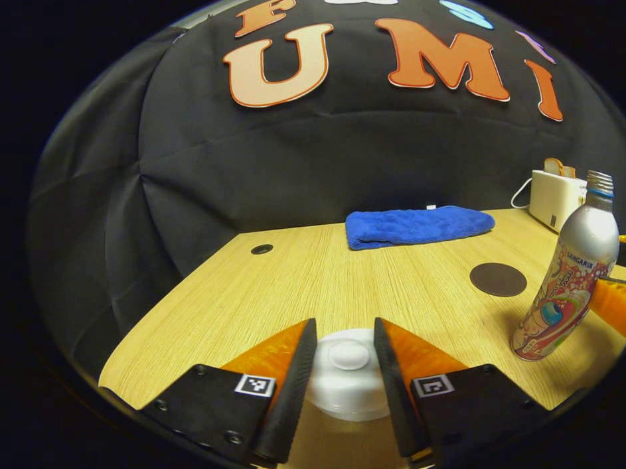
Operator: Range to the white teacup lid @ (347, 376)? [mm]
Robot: Approximately 103 mm.
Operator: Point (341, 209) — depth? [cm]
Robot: Approximately 54.7 cm.
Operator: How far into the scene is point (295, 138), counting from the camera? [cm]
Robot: Approximately 46.9 cm.
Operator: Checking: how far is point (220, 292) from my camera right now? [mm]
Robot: Approximately 343 mm.
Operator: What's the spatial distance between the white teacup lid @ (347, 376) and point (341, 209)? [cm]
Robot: Approximately 48.1 cm.
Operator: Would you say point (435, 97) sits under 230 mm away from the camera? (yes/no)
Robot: No.
